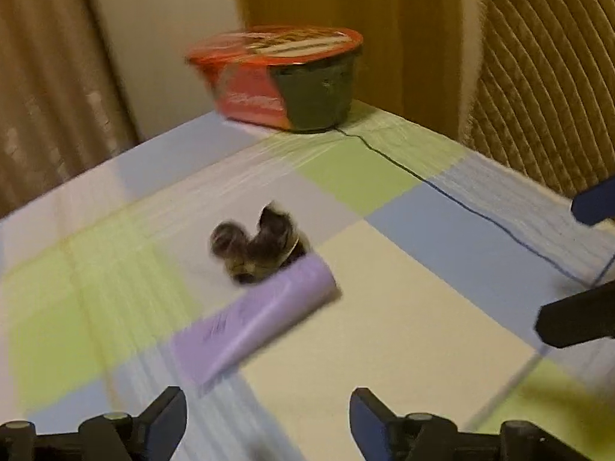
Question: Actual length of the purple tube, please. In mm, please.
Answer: approx. 111mm

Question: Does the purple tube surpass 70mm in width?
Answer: no

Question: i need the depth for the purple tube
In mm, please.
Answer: approx. 268mm

